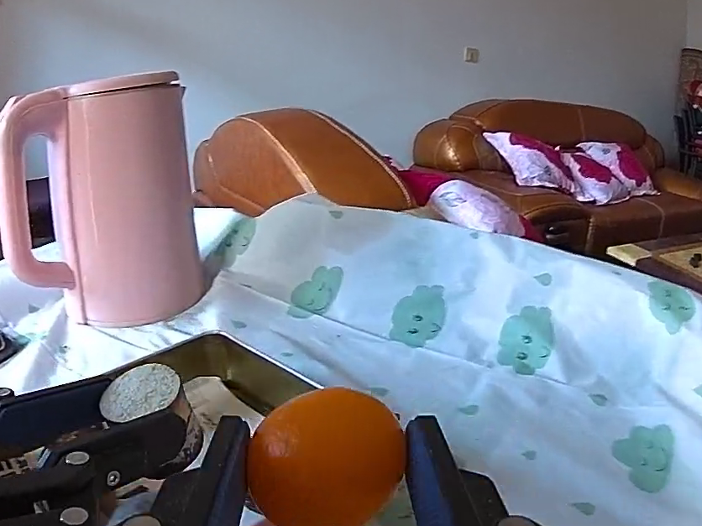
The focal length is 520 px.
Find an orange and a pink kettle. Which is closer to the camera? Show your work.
Orange: pixel (328, 455), depth: about 10.8 cm
Pink kettle: pixel (118, 175), depth: about 39.2 cm
Compare the depths: 10.8 < 39.2
Answer: orange
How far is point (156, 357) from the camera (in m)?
0.303
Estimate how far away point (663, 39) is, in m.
3.212
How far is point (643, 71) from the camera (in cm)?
322.9
